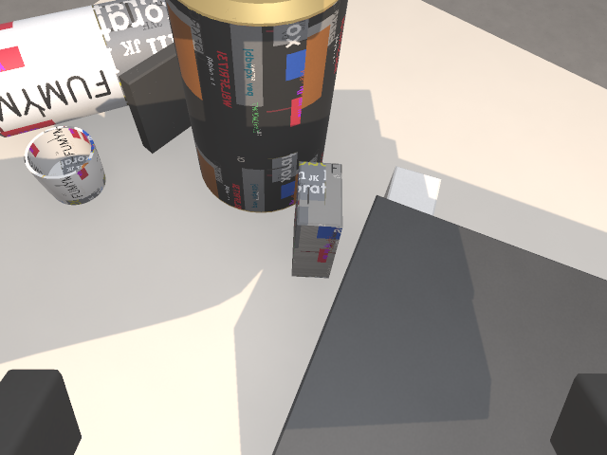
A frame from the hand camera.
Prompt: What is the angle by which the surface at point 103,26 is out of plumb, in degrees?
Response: 73

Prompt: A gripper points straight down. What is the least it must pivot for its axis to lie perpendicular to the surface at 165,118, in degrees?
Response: 90

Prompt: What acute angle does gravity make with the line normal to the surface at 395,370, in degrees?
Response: 0

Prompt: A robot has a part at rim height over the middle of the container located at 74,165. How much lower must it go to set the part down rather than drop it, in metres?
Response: 0.02

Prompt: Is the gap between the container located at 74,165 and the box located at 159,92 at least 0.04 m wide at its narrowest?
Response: No.

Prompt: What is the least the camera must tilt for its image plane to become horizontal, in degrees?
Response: 29

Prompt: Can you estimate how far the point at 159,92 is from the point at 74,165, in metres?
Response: 0.06

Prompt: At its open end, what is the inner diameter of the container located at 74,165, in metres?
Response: 0.03

